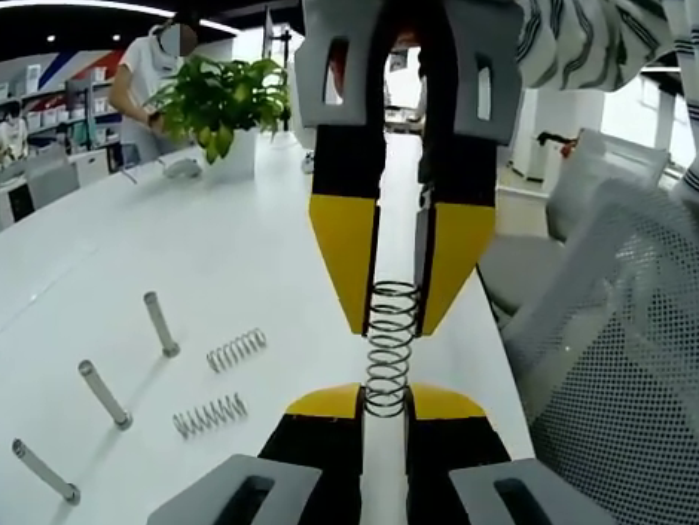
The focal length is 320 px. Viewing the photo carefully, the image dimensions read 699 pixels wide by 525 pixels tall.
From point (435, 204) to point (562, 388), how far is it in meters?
0.19

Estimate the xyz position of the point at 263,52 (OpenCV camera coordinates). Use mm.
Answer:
(-604, -1335, 1660)

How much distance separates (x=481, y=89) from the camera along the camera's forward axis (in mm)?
88

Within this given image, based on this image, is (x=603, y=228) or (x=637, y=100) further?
(x=637, y=100)

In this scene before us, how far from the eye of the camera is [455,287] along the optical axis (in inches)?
3.83

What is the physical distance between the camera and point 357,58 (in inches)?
3.42

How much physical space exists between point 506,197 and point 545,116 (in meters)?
3.98

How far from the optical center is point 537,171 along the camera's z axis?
3.91 meters

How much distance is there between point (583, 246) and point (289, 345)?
0.830ft

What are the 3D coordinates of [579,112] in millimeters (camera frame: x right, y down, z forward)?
(3204, -2111, 3179)

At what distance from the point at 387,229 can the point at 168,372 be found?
1.157 feet

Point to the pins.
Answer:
(104,394)

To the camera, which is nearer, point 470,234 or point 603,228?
point 470,234

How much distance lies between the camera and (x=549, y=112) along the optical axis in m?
3.64

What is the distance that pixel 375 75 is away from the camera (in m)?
0.09

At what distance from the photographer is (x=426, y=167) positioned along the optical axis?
0.10m

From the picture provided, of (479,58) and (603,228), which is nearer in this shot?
(479,58)

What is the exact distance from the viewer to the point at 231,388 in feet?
0.69
